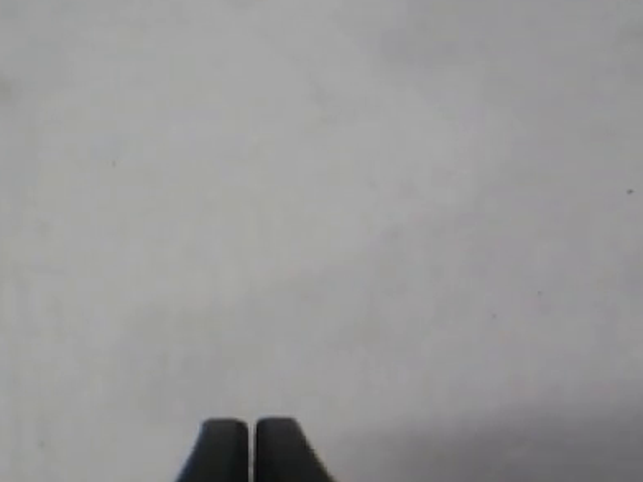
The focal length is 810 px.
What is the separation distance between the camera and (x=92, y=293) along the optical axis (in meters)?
0.19

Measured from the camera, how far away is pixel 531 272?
192 millimetres

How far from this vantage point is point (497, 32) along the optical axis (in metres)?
0.22

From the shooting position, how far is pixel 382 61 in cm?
21.6

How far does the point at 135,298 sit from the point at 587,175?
11.3cm

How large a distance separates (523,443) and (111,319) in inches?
3.86

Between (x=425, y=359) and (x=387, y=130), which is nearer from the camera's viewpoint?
(x=425, y=359)

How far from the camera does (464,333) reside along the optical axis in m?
0.19

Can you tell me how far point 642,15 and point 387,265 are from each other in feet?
0.31

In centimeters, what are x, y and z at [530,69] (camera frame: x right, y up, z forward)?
(5.3, 4.4, 21.3)

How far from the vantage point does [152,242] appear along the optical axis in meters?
0.20

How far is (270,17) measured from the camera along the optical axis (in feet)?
0.73

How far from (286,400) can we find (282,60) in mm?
92

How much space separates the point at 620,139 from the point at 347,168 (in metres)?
0.07

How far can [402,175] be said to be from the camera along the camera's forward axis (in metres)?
0.20

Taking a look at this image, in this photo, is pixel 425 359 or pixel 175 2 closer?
pixel 425 359

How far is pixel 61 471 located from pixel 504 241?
115 mm

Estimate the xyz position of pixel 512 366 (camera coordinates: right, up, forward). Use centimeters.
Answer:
(4.2, -2.8, 18.3)

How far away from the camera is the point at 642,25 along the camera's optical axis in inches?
8.52

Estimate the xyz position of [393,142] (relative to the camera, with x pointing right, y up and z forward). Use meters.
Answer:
(0.018, 0.025, 0.207)
